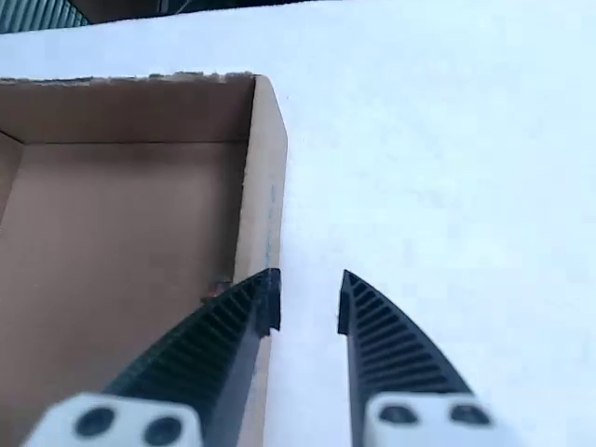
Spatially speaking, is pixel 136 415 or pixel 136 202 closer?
pixel 136 415

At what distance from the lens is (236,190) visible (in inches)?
7.90

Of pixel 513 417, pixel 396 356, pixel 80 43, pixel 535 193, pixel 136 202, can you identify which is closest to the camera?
pixel 396 356

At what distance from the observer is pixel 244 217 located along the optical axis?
0.15 meters

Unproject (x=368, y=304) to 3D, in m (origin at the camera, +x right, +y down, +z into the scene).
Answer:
(0.017, 0.023, 0.116)

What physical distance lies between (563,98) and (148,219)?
20.0cm

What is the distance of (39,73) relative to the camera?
0.799ft

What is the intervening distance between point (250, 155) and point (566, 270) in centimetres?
13.4

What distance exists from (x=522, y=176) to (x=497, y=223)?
0.02 meters

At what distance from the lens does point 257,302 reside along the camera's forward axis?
0.392 feet

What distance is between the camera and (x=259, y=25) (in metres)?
0.23

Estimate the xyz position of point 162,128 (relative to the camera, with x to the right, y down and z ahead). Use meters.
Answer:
(-0.069, -0.046, 0.201)

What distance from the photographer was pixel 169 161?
8.30 inches

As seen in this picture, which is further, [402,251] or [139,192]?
[139,192]

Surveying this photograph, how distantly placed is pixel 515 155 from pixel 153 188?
17.0cm

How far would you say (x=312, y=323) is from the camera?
7.08 inches

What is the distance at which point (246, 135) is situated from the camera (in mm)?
202

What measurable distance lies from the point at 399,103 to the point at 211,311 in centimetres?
13.9

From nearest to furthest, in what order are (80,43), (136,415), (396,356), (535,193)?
(136,415), (396,356), (535,193), (80,43)

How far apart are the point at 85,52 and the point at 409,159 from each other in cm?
19.4

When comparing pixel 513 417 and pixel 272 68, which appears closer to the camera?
pixel 513 417

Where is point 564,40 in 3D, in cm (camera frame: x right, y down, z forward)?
(12.1, -8.6, 19.6)

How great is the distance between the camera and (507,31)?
202mm
